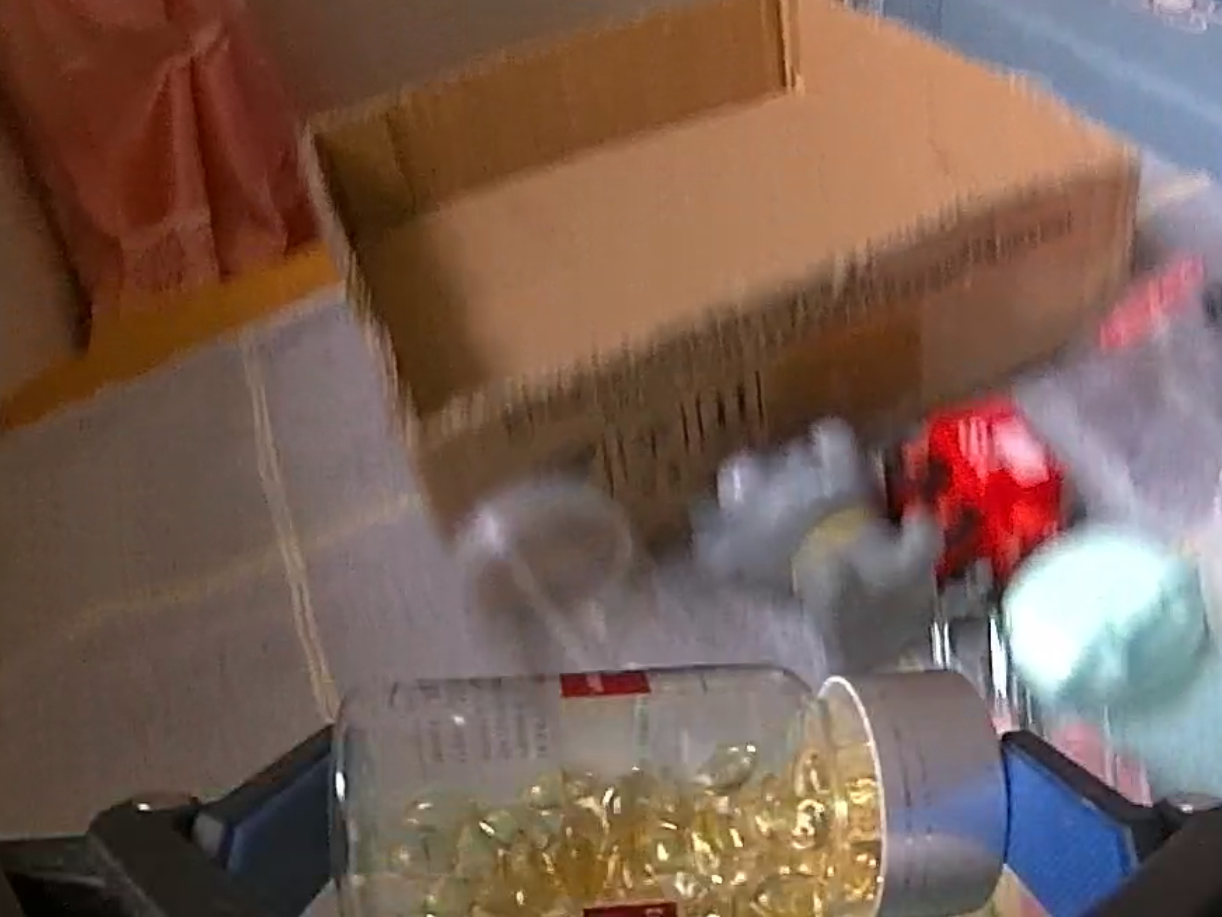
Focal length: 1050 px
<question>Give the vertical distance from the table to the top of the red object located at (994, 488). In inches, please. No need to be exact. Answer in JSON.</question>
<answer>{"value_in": 1}</answer>
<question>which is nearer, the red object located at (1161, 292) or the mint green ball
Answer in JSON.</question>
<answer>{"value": "mint green ball"}</answer>
